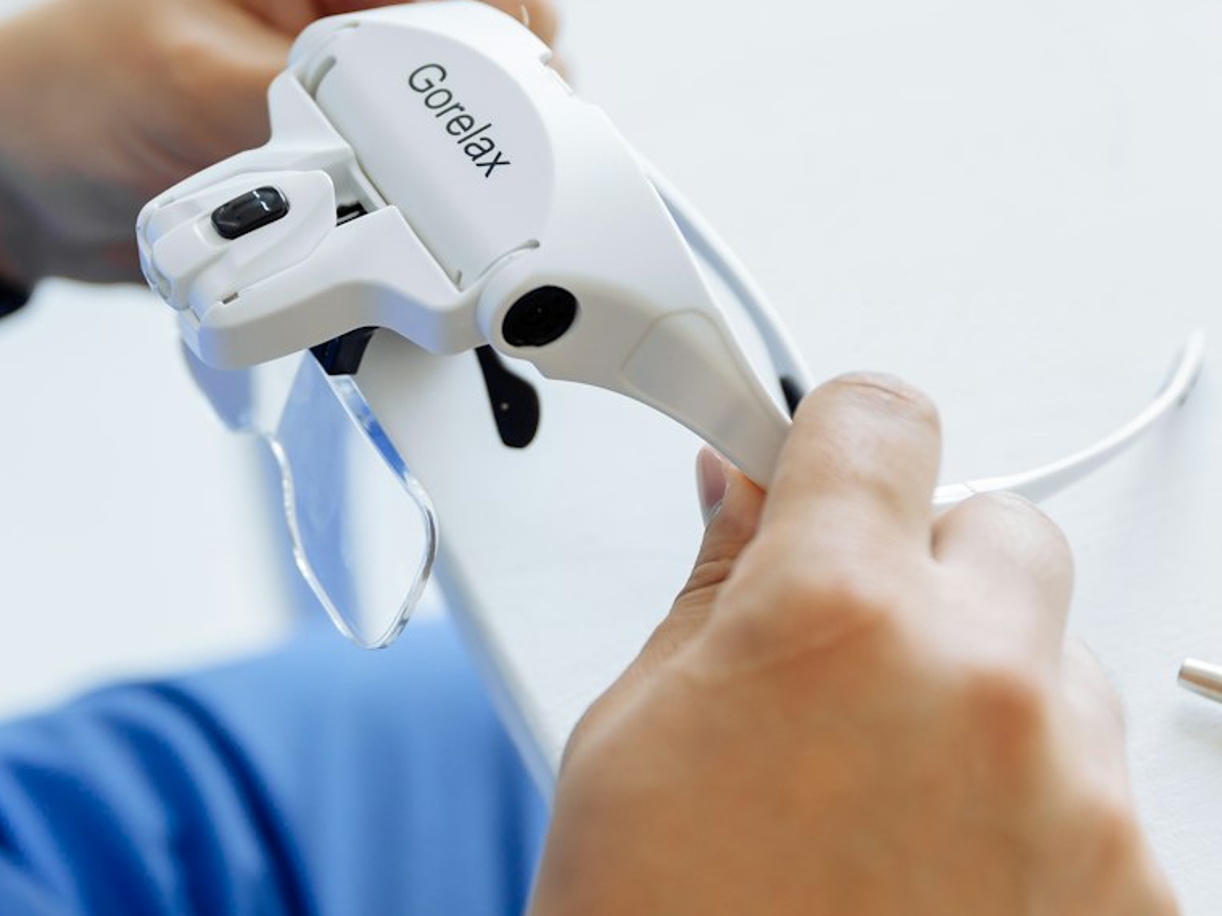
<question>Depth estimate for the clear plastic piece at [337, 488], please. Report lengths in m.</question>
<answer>~0.519 m</answer>
